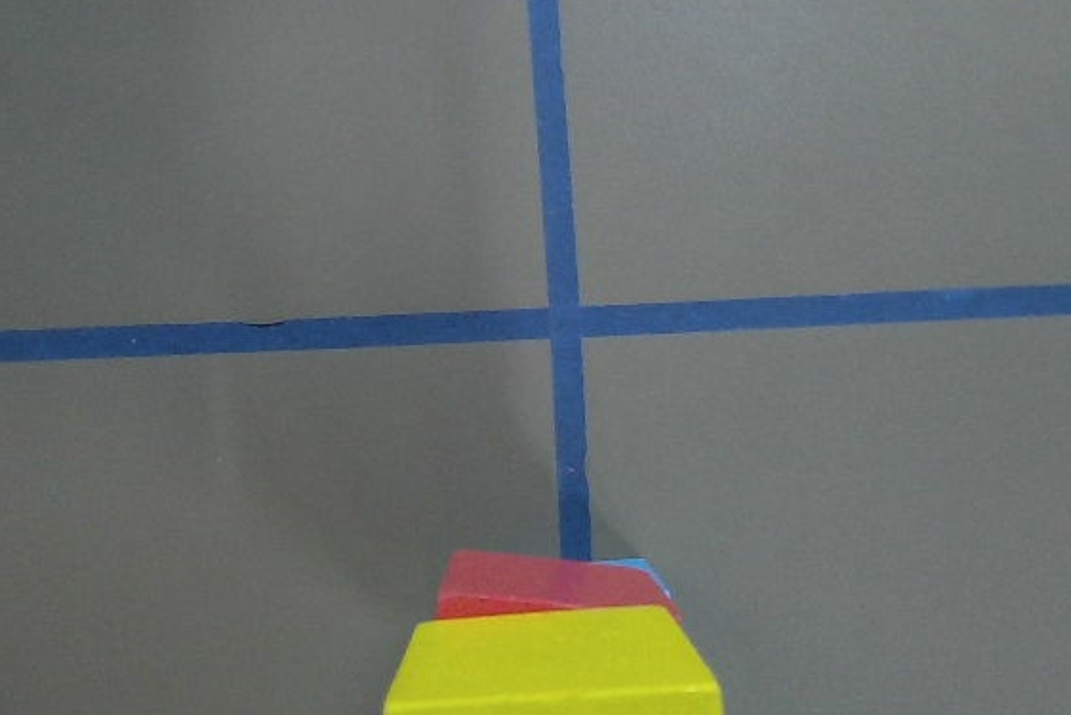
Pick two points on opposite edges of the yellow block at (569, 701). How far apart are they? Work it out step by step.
Actual size ≈ 5.5 cm
Edges: (387, 701), (721, 701)
Apparent size = 721 - 387 = 334 px
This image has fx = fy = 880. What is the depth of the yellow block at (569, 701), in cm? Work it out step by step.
Distance = focal length × actual size / apparent size = 880 × 5.5 / 334 = 14.5 cm
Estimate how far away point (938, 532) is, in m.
0.280
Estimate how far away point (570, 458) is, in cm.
28.1
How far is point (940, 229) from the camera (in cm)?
28.5
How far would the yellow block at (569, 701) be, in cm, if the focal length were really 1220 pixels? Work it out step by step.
Distance = focal length × actual size / apparent size = 1220 × 5.5 / 334 = 20.1 cm
